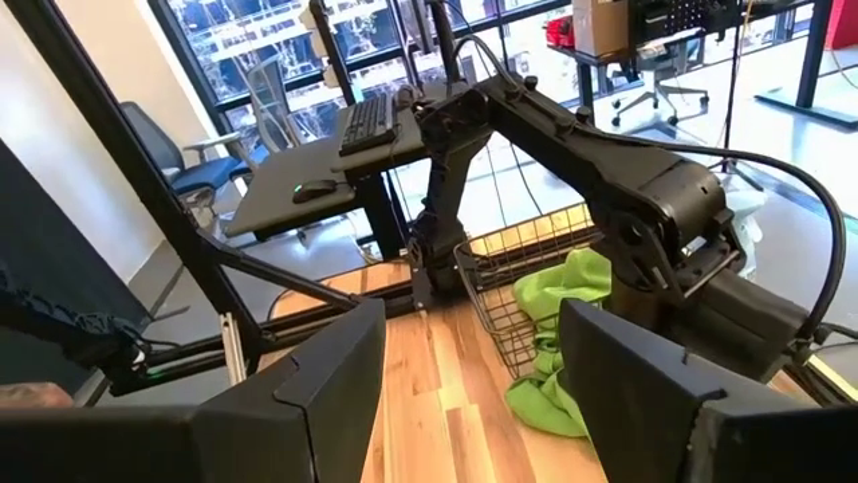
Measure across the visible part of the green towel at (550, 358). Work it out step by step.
Real size ≈ 24.3 cm
Edges: (540, 428), (566, 259)
Size in the image = √((566 - 540)² + (428 - 259)²) = 171 px
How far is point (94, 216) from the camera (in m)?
2.846
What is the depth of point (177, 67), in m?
3.186
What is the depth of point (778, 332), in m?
0.279
